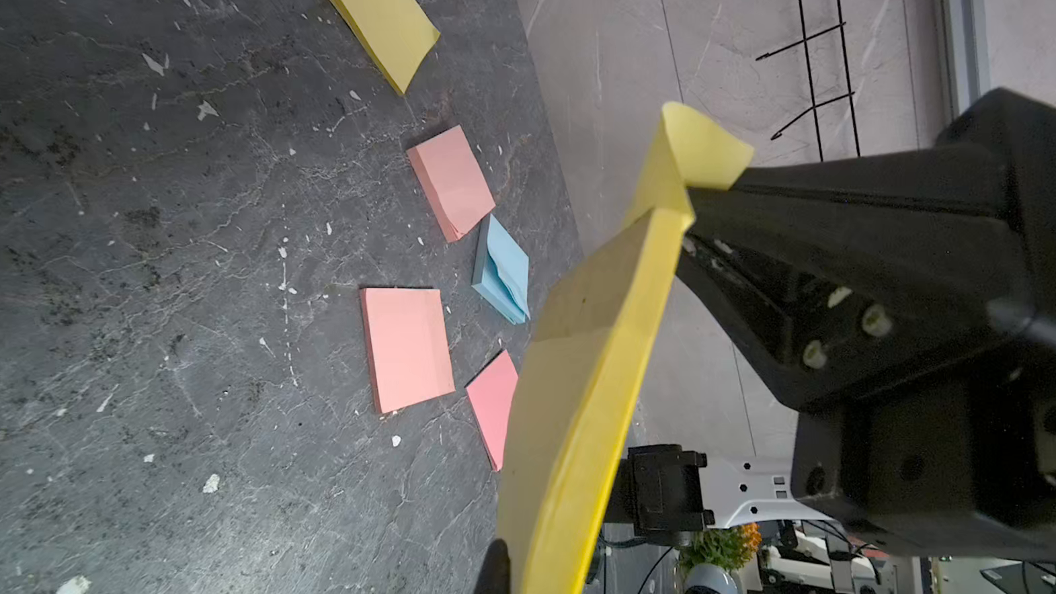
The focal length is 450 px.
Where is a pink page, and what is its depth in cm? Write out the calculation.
Pixel: (409, 363)
Endpoints: (398, 288), (415, 402)
Span in pixels = sqrt((415 - 398)**2 + (402 - 288)**2) = 115 px
True span ~ 7.5 cm
Distance from the camera = focal length * true span / span in pixels = 450 * 7.5 / 115 = 29.3 cm
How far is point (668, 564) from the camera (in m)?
0.782
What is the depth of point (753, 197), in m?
0.105
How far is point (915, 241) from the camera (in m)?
0.089
